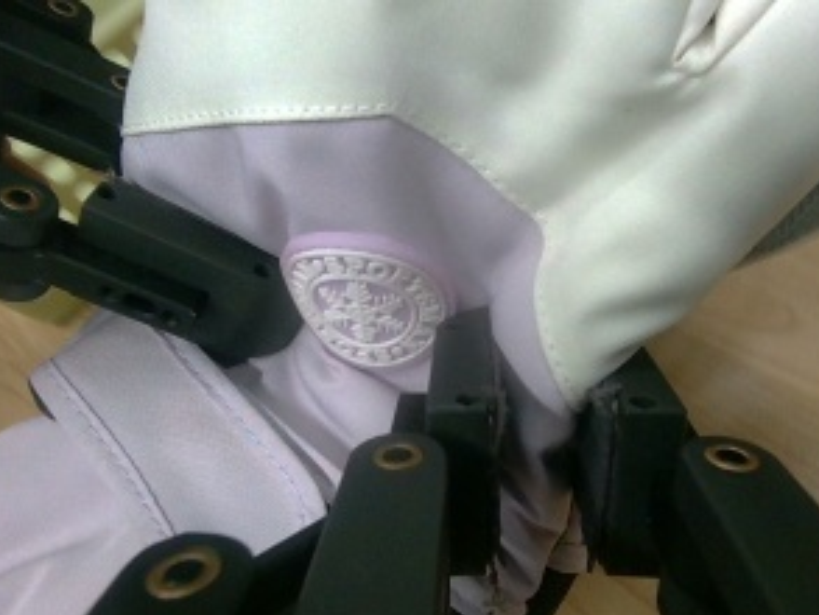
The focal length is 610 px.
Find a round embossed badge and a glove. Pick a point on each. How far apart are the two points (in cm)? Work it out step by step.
Round embossed badge: at (367, 300), depth ~ 8.7 cm
Glove: at (529, 160), depth ~ 7.6 cm
Gap across the image ~ 2.8 cm
Depth gap = 8.7 - 7.6 = 1.1 cm
Distance = sqrt(gap across the image**2 + depth gap**2) = sqrt(2.8**2 + 1.1**2) = 3.0 cm
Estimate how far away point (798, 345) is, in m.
0.19
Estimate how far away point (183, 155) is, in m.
0.09
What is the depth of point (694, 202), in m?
0.07
